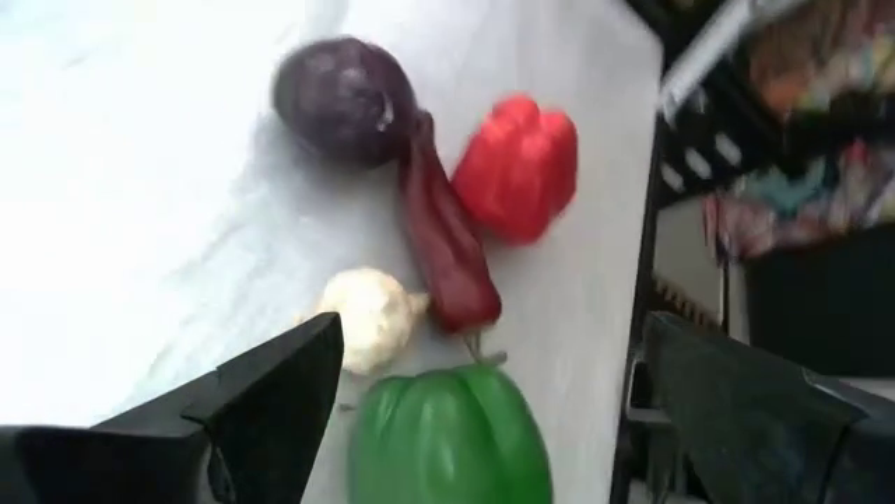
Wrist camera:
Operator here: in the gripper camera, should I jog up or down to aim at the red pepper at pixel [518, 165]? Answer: Shift up, then it points at the red pepper at pixel [518, 165].
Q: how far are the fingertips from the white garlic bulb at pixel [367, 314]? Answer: Around 8.7cm, I'd say.
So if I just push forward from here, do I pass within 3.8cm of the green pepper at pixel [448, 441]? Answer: no
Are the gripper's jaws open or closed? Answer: Open
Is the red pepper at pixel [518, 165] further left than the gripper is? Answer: no
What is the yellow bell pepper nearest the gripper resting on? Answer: The bell pepper nearest the gripper is green, not yellow, and it rests on the pale tabletop.
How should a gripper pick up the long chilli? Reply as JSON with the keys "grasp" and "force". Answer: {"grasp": "across the middle of its body, with the jaws on its two long sides", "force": "gentle"}
